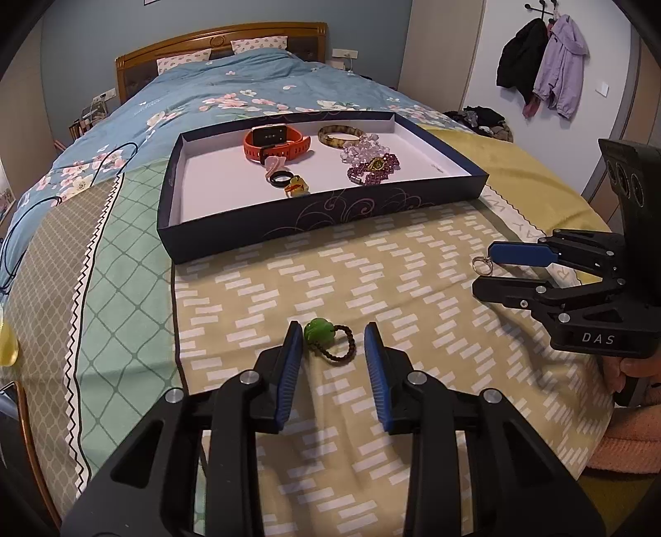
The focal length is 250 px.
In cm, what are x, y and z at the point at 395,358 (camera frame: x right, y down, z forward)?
(2.4, 3.5, 9.1)

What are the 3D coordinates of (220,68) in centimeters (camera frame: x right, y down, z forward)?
(-75.7, -133.0, 120.1)

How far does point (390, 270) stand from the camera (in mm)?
165

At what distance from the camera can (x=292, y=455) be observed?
3.51 inches

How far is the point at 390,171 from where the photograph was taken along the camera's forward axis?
0.814 ft

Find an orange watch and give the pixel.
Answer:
[274, 142]

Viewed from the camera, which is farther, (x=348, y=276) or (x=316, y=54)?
(x=316, y=54)

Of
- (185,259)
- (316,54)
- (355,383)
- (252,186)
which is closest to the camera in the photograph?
(355,383)

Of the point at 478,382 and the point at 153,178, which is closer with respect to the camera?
the point at 478,382

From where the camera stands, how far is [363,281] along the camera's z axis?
0.16 m

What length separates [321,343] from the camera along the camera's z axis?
12.4 cm

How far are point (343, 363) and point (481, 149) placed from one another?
440 mm

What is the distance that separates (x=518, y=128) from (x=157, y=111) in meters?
2.00

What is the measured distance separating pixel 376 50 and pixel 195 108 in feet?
7.40

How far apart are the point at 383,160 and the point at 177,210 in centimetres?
21.1

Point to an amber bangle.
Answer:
[341,135]

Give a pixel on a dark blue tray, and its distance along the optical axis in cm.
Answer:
(314, 207), 16.7 cm

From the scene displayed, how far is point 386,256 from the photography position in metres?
0.17

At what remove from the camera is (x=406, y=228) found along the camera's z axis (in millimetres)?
196

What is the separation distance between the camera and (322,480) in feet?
0.27
